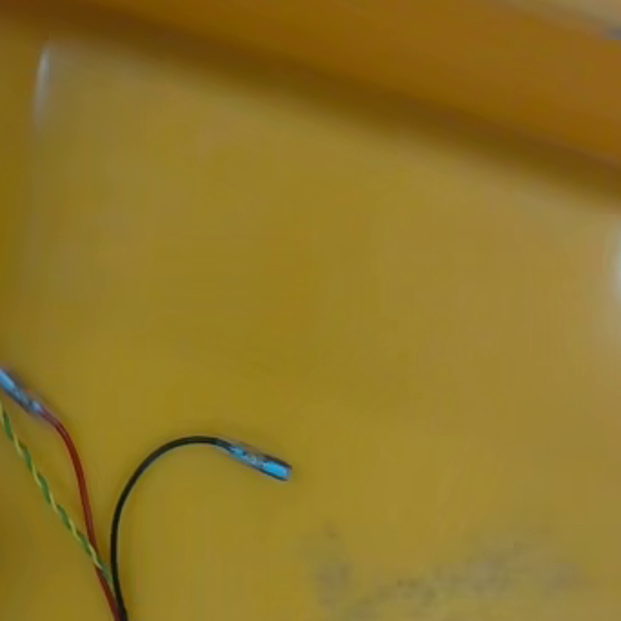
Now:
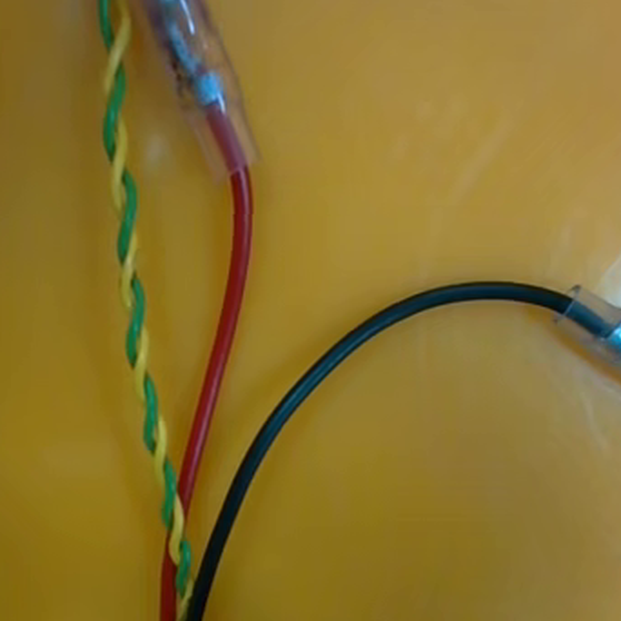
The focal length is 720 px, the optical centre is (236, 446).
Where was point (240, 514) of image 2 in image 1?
[114, 544]
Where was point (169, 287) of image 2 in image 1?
[53, 472]
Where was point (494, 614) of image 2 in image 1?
[231, 551]
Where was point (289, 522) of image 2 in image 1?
[133, 541]
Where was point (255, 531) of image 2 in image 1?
[122, 549]
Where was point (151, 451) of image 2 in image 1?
[71, 531]
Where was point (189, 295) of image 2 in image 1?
[61, 472]
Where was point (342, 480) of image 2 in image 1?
[145, 518]
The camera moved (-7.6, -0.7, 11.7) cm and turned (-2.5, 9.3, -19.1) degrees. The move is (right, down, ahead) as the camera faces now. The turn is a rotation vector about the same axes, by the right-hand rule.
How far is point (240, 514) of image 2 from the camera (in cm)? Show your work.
Same point in image 1: (114, 544)
Lens distortion: small
Without the rotation = (114, 544) rotated by (2.5, -9.3, 19.1) degrees = (-30, 449)
Shift in x = -30 - 240 = -270 px
Pixels from centre = -30 - 236 = -266 px
Depth = (focal length * move right - pixels from centre * move ahead) / shift = (720 * (-7.6) - (-266) * 11.7) / (-270) = (-5472 - (-3112.2)) / (-270) = -2359.8 / (-270) = 8.7 cm
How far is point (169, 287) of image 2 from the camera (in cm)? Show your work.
Same point in image 1: (53, 472)
Lens distortion: small
Without the rotation = (53, 472) rotated by (2.5, -9.3, 19.1) degrees = (-69, 357)
Shift in x = -69 - 169 = -238 px
Pixels from centre = -69 - 236 = -305 px
Depth = (focal length * move right - pixels from centre * move ahead) / shift = (720 * (-7.6) - (-305) * 11.7) / (-238) = (-5472 - (-3568.5)) / (-238) = -1903.5 / (-238) = 8.0 cm
